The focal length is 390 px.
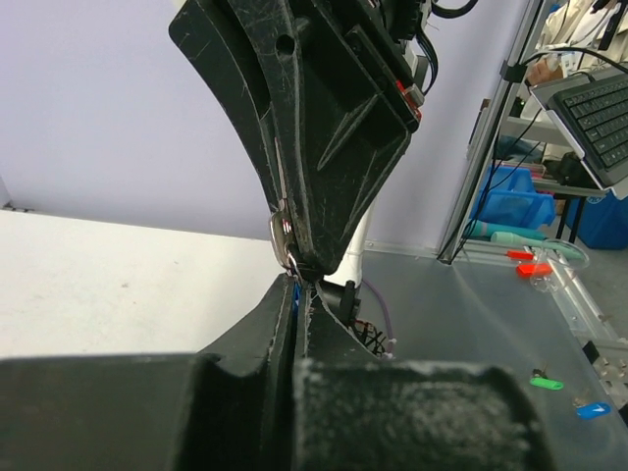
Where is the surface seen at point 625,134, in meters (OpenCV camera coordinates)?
(0.462, -0.154, 0.561)

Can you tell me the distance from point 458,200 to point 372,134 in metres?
0.67

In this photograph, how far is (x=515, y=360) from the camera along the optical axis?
0.66 m

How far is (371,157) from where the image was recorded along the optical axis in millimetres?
165

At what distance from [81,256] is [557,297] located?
975mm

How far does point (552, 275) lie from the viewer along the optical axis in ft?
2.74

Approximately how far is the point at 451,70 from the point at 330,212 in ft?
2.08

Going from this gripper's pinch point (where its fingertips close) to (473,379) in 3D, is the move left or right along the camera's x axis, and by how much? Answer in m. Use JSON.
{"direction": "right", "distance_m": 0.019}

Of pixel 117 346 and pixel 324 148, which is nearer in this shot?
pixel 324 148

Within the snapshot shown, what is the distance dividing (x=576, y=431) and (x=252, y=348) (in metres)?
0.69

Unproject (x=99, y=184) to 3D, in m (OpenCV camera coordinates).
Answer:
(-0.479, -0.124, 0.864)

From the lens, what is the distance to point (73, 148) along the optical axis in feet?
2.68

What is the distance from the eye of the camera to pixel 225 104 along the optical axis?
0.517 feet

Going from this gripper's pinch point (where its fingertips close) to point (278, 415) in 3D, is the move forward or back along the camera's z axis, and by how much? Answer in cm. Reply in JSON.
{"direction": "back", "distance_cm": 9.5}

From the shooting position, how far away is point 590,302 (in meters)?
0.78

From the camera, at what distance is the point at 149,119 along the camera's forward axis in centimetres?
76.0

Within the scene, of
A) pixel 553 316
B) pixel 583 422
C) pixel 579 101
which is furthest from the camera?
pixel 553 316

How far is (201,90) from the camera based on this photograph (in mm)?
714

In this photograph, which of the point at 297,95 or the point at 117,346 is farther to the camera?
the point at 117,346

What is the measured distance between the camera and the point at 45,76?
729 mm

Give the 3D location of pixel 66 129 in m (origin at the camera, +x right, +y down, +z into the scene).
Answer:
(-0.508, -0.229, 0.790)

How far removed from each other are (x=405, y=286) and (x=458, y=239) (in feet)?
0.52

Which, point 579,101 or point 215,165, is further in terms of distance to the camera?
point 215,165

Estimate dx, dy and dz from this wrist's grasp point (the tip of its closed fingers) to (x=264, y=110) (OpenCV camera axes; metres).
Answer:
(-0.013, -0.067, 0.000)

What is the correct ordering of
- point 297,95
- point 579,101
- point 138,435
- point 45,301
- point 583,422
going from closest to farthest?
1. point 138,435
2. point 297,95
3. point 579,101
4. point 583,422
5. point 45,301

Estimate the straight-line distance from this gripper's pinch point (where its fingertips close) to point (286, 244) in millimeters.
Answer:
25

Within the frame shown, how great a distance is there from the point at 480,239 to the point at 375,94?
0.90m
